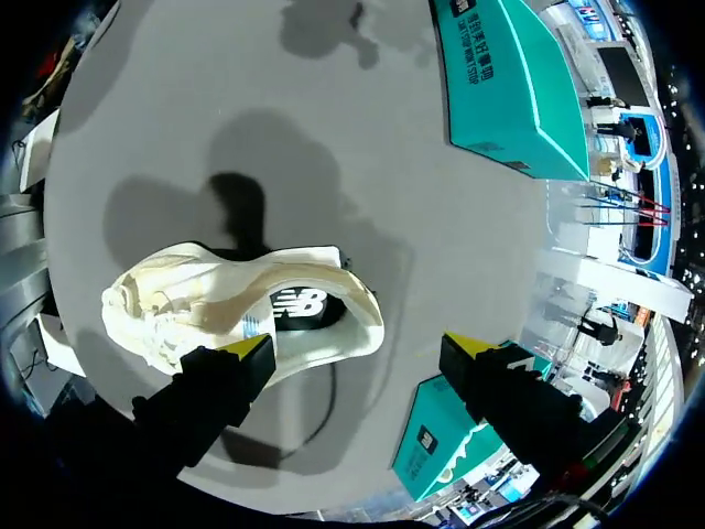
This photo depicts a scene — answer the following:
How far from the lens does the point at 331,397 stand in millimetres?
299

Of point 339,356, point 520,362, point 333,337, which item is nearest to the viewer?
point 520,362

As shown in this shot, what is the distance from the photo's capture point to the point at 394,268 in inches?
11.52

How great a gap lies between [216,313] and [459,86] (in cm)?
38.5

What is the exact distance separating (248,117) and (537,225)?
0.583 m

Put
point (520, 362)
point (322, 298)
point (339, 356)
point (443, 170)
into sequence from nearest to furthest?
point (520, 362), point (339, 356), point (322, 298), point (443, 170)

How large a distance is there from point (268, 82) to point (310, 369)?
0.351m

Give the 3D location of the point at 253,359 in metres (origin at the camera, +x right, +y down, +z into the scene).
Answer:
(-0.042, 0.043, 0.082)

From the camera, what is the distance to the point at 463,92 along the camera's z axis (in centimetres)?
24.3

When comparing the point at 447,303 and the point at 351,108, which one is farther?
the point at 447,303

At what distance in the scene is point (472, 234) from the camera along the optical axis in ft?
1.103

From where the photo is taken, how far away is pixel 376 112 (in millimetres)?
243

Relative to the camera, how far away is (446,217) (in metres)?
0.310

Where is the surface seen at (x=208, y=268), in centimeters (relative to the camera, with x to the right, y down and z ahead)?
(-12.0, 1.2, 16.1)

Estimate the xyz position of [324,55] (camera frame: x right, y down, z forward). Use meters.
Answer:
(-0.040, -0.236, 0.202)

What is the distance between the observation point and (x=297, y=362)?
17.3cm

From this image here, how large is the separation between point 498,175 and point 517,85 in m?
0.195

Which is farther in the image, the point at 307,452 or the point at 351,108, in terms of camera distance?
the point at 307,452

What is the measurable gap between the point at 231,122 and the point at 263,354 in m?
0.221

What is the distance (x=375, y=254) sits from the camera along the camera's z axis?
0.912 feet

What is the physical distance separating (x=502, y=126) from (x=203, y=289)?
1.114ft

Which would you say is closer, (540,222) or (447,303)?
(447,303)

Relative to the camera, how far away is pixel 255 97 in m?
0.189
